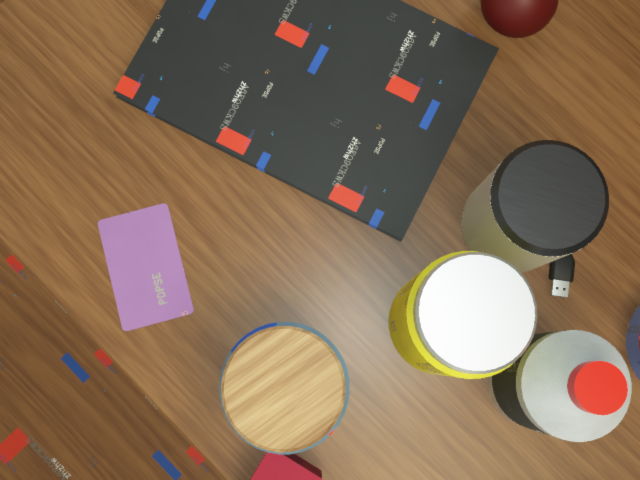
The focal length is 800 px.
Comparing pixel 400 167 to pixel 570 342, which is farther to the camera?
pixel 400 167

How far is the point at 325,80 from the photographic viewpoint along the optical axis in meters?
0.607

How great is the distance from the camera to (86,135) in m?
0.610

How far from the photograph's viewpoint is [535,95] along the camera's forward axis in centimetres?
61.7

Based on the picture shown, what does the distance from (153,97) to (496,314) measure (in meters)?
0.311

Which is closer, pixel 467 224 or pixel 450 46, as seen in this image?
pixel 467 224

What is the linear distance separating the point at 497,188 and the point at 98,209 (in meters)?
0.297

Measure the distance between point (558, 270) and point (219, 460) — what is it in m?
0.283

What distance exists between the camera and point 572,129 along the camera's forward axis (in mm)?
614

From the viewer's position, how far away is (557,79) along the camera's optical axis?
2.032 ft

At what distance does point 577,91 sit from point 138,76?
337mm

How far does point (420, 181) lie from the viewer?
59.6 centimetres

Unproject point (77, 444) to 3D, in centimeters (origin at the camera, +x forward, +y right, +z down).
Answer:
(141.0, -42.8, 36.1)

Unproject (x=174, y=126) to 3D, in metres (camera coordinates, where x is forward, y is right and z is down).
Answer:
(0.611, -0.111, -0.087)

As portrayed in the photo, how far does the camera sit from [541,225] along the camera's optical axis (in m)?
0.491

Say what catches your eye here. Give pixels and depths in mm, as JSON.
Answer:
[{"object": "jar", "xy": [464, 316], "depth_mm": 450}, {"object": "card", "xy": [145, 267], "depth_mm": 595}]

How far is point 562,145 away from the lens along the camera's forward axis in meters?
0.499
